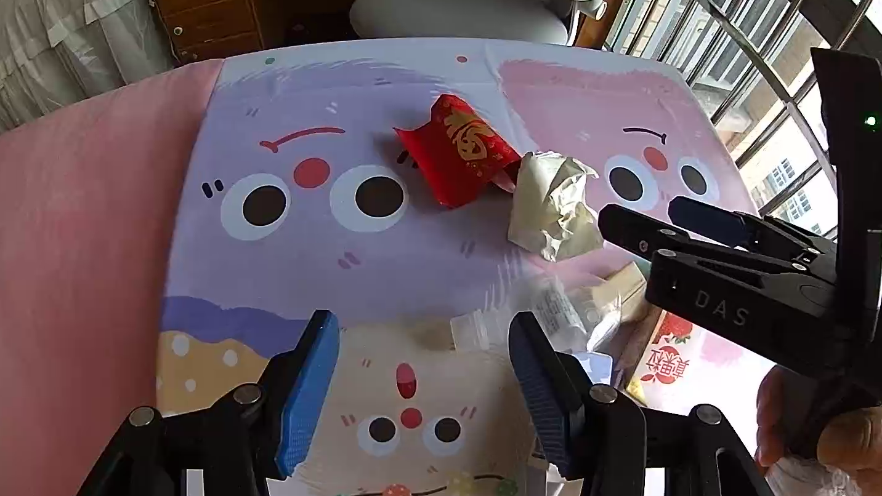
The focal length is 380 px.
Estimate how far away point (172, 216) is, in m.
0.437
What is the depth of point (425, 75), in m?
0.398
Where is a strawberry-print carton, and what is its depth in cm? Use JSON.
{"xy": [671, 354], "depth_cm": 22.7}
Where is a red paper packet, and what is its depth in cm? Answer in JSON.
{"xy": [459, 160], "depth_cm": 31.5}
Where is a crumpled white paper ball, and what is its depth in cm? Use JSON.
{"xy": [554, 207], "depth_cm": 23.7}
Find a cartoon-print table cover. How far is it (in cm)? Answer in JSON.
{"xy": [258, 299], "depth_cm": 27.2}
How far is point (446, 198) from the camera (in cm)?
31.5
